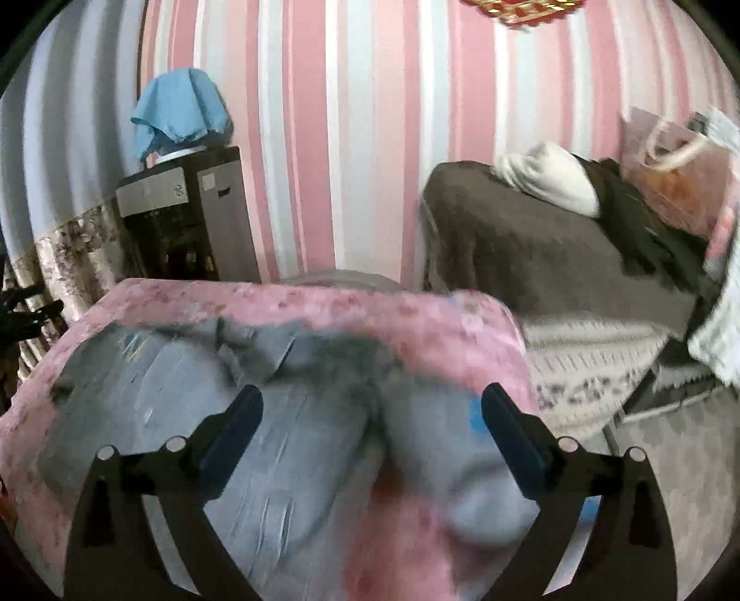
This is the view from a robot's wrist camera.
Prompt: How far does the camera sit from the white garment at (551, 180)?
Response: 48.7 cm.

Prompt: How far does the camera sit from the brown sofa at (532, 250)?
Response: 41.8 cm.

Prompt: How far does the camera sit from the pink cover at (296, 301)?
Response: 51.1 cm.

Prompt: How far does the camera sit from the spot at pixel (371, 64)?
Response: 63.9 cm.

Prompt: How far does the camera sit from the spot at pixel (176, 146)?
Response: 65.0 cm.

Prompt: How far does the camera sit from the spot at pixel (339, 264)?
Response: 104.8 cm.

